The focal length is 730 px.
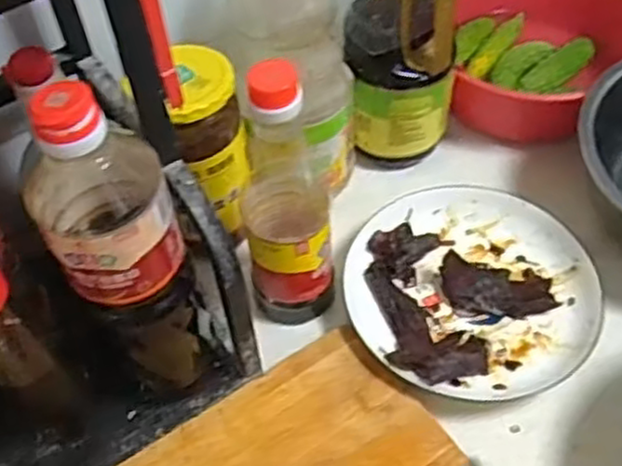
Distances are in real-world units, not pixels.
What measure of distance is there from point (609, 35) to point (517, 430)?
42.2 cm

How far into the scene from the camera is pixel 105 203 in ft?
1.318

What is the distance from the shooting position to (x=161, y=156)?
430 mm

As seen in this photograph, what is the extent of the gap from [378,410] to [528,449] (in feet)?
0.374

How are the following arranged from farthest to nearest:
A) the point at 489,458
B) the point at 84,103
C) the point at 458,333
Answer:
the point at 458,333 > the point at 489,458 > the point at 84,103

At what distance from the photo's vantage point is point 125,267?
40.4 centimetres

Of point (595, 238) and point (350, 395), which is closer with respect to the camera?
point (350, 395)

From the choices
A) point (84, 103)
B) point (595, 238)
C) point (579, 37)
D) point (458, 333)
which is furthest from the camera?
point (579, 37)

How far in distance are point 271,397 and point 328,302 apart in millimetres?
104

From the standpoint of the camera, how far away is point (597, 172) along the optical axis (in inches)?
23.33

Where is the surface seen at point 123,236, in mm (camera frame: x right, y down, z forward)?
(-101, 2, 389)

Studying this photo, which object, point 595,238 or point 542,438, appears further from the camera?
point 595,238

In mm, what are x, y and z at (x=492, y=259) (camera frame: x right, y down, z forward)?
(156, 24, 632)

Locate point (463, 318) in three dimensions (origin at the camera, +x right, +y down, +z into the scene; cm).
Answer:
(12.5, 7.1, 60.0)

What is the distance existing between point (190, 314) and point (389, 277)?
0.621ft

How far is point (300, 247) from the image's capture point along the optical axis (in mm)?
529

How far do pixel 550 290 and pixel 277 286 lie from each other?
22.5 cm

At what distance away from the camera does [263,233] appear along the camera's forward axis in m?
0.534

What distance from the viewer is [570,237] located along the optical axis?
24.30 inches

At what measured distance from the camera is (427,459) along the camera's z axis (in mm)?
522

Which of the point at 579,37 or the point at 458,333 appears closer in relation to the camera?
the point at 458,333

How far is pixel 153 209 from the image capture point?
0.398 metres

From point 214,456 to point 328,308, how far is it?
0.159 m
